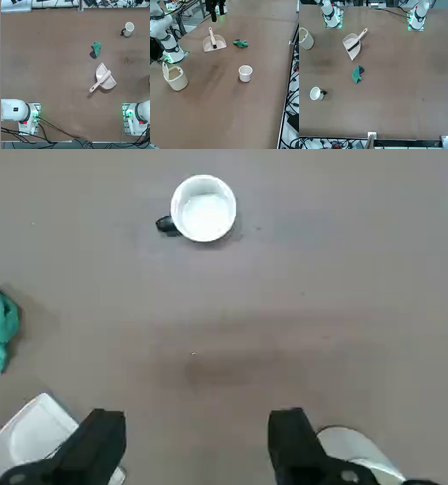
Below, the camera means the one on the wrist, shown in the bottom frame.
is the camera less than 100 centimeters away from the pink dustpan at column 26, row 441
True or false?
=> true
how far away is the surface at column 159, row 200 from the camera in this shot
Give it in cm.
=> 56.2 centimeters
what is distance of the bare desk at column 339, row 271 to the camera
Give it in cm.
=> 59.0 centimeters
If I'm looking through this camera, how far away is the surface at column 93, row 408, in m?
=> 0.620 meters
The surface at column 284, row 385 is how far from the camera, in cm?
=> 62.3 centimeters
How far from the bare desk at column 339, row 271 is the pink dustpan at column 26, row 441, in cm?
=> 64.9 centimeters
